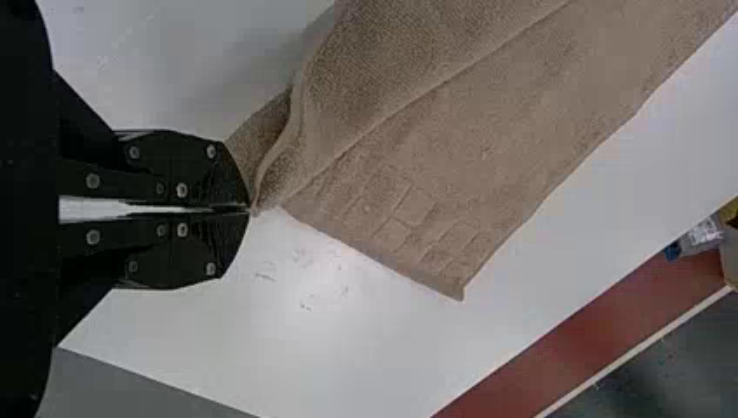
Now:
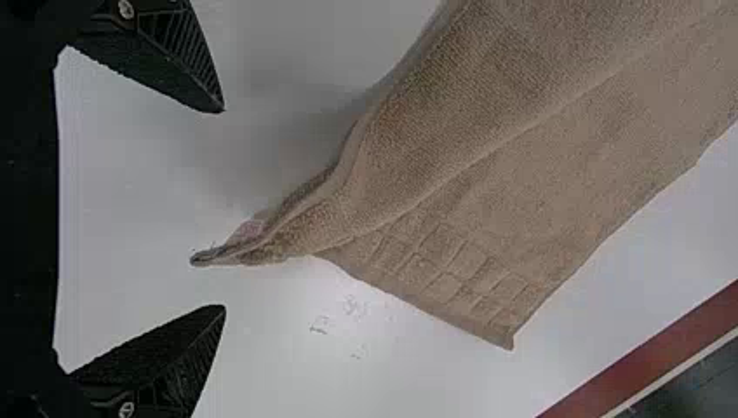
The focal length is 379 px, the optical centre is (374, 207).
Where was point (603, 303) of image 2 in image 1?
[551, 257]
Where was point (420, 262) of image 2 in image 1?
[366, 206]
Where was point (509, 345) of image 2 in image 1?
[459, 297]
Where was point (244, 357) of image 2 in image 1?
[192, 304]
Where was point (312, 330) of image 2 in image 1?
[258, 276]
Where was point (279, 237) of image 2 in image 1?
moved
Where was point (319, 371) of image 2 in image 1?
[270, 321]
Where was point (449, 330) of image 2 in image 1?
[401, 280]
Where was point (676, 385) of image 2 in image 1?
[639, 361]
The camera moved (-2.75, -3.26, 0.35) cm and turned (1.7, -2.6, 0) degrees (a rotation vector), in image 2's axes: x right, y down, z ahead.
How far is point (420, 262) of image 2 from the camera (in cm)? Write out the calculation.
Same point in image 1: (366, 206)
Lens distortion: small
With the camera's turn undone = (366, 206) rotated by (-1.7, 2.6, 0) degrees = (383, 217)
Parallax in y = 217 - 262 = -45 px
Pixels from centre = 217 - 207 = 10 px
Depth = (focal length * move down - pixels from centre * move ahead) / parallax = (379 * (-3.26) - 10 * 0.35) / (-45) = (-1235.54 - 3.5) / (-45) = -1239.04 / (-45) = 27.5 cm
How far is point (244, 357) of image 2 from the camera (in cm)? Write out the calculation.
Same point in image 1: (192, 304)
Lens distortion: small
With the camera's turn undone = (192, 304) rotated by (-1.7, 2.6, 0) degrees = (211, 314)
Parallax in y = 314 - 357 = -43 px
Pixels from centre = 314 - 207 = 107 px
Depth = (focal length * move down - pixels from centre * move ahead) / parallax = (379 * (-3.26) - 107 * 0.35) / (-43) = (-1235.54 - 37.45) / (-43) = -1272.99 / (-43) = 29.6 cm
